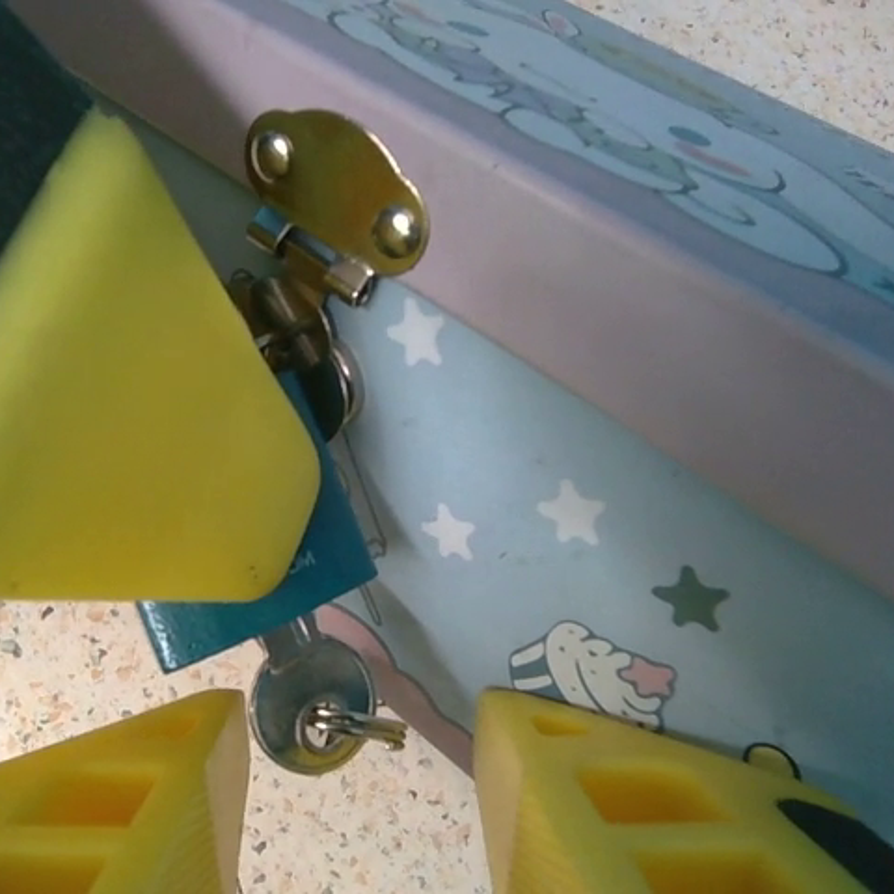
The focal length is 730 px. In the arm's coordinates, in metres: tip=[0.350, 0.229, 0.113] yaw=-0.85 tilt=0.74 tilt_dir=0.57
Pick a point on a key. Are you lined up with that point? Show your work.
Key: at (300, 714)
Spot straight below the gripper: (361, 725)
Gap right in the image ≈ -0.009 m
Gap up in the image ≈ 0.002 m
Image right, in the arm's axes = (cos(yaw), sin(yaw)) = (cos(-0.85), sin(-0.85)) = (0.660, -0.751)
Image up, in the arm's axes = (-sin(yaw), cos(yaw)) = (0.751, 0.660)
Move = gap right · image right + gap up · image up = -0.009 · (0.660, -0.751) + 0.002 · (0.751, 0.660) = (-0.004, 0.008) m
New position = tip + move = (0.350, 0.229) + (-0.004, 0.008) = (0.346, 0.237) m
Length of the move = √((-0.004)² + 0.008²) = 0.009 m
Lined up (within 0.02 m)? 0.009 < 0.02, so yes
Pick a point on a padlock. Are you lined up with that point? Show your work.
Padlock: at (308, 541)
Spot straight below the gripper: (361, 725)
Gap right in the image ≈ -0.009 m
Gap up in the image ≈ 0.020 m
Image right, in the arm's axes = (cos(yaw), sin(yaw)) = (cos(-0.85), sin(-0.85)) = (0.660, -0.751)
Image up, in the arm's axes = (-sin(yaw), cos(yaw)) = (0.751, 0.660)
Move = gap right · image right + gap up · image up = -0.009 · (0.660, -0.751) + 0.020 · (0.751, 0.660) = (0.009, 0.020) m
New position = tip + move = (0.350, 0.229) + (0.009, 0.020) = (0.359, 0.249) m
Length of the move = √(0.009² + 0.020²) = 0.022 m
Lined up (within 0.02 m)? 0.022 ≥ 0.02, so no
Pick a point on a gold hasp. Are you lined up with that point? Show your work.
Gold hasp: at (334, 183)
Spot straight below the gripper: (361, 725)
Gap right in the image ≈ -0.008 m
Gap up in the image ≈ 0.052 m
Image right, in the arm's axes = (cos(yaw), sin(yaw)) = (cos(-0.85), sin(-0.85)) = (0.660, -0.751)
Image up, in the arm's axes = (-sin(yaw), cos(yaw)) = (0.751, 0.660)
Move = gap right · image right + gap up · image up = -0.008 · (0.660, -0.751) + 0.052 · (0.751, 0.660) = (0.034, 0.040) m
New position = tip + move = (0.350, 0.229) + (0.034, 0.040) = (0.384, 0.269) m
Length of the move = √(0.034² + 0.040²) = 0.052 m
Lined up (within 0.02 m)? 0.052 ≥ 0.02, so no
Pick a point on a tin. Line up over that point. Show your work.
Tin: at (647, 466)
Spot straight below the gripper: (361, 725)
Gap right in the image ≈ 0.022 m
Gap up in the image ≈ 0.025 m
Image right, in the arm's axes = (cos(yaw), sin(yaw)) = (cos(-0.85), sin(-0.85)) = (0.660, -0.751)
Image up, in the arm's axes = (-sin(yaw), cos(yaw)) = (0.751, 0.660)
Move = gap right · image right + gap up · image up = 0.022 · (0.660, -0.751) + 0.025 · (0.751, 0.660) = (0.033, 0.000) m
New position = tip + move = (0.350, 0.229) + (0.033, 0.000) = (0.383, 0.229) m
Length of the move = √(0.033² + 0.000²) = 0.033 m
Already lined up (within 0.02 m)? 0.033 ≥ 0.02, so no
